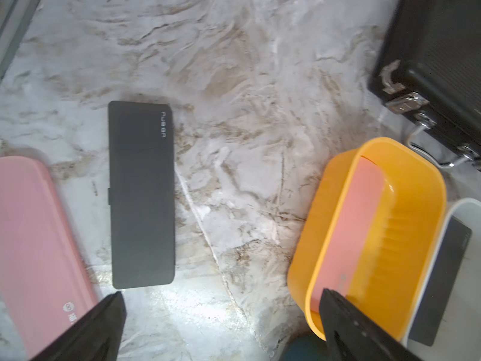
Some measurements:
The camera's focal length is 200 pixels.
> Horizontal and vertical move so the jaws point at the black case seen at column 447, row 54? [cm] Digits only. Positive means right and down.
(29.5, -11.5)
> Hey, is the pink case seen at column 4, row 189 within 50cm of your fingertips right now?
yes
> how far is the black case seen at column 447, row 54 in front of gripper along the direction its pointing
[cm] Digits only.
24.8
